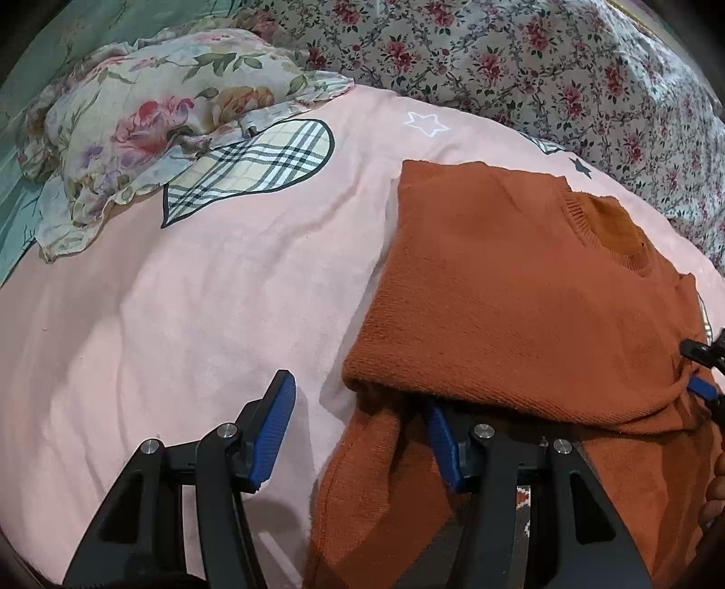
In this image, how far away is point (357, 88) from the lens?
1.220 feet

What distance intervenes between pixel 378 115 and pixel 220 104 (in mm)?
232

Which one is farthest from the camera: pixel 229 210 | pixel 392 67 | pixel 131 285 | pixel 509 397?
pixel 392 67

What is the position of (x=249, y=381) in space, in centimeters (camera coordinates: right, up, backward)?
(-7.1, -5.1, -16.8)

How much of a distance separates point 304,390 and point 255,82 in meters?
0.432

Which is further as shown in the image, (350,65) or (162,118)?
(350,65)

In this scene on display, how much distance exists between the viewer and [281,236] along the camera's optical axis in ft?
0.775

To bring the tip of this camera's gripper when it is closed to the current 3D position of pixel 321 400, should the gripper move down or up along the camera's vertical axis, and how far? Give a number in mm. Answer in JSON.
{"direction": "down", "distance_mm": 26}

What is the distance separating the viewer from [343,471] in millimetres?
117

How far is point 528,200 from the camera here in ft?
0.791

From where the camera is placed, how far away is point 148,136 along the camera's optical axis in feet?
0.774

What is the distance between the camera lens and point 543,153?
336mm

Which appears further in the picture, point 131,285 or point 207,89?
point 207,89

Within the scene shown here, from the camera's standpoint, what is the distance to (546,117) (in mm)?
319

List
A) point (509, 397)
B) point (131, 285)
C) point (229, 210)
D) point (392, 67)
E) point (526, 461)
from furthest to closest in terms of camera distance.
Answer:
point (392, 67) → point (229, 210) → point (131, 285) → point (509, 397) → point (526, 461)

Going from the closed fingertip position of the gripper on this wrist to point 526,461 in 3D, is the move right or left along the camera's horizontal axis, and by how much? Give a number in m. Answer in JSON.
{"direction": "right", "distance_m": 0.052}

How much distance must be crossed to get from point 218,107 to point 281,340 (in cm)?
35.7

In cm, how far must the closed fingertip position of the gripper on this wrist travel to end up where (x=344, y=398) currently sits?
4.4

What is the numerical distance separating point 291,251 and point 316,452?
15.8 cm

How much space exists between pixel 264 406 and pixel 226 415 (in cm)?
8.2

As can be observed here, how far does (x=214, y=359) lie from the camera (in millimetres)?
174

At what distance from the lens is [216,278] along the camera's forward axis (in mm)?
210

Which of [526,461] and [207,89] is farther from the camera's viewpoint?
[207,89]

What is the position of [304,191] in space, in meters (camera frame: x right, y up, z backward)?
(-0.055, 0.115, -0.266)

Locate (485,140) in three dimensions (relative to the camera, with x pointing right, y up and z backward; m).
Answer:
(0.191, 0.243, -0.333)

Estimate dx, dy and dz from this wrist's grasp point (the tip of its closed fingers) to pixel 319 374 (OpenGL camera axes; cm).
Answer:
(-2.5, -1.1, -4.5)

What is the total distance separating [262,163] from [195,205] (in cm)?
9.2
